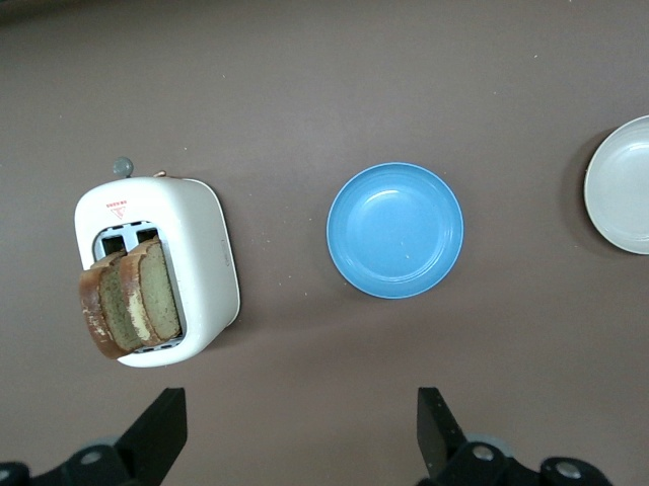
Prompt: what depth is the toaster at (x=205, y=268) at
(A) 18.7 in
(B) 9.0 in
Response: (A) 18.7 in

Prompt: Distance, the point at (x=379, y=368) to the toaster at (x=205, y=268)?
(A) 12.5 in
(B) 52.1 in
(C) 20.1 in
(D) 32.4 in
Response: (A) 12.5 in

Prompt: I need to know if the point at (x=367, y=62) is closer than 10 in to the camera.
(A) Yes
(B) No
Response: (B) No

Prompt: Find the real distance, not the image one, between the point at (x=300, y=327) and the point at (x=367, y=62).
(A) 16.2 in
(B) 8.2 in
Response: (A) 16.2 in

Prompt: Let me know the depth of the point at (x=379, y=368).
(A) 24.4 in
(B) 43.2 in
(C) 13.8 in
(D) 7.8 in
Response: (A) 24.4 in

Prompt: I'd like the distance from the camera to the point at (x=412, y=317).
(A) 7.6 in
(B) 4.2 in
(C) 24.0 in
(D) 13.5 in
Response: (C) 24.0 in

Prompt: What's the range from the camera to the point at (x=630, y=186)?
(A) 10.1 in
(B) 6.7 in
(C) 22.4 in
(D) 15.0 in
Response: (C) 22.4 in

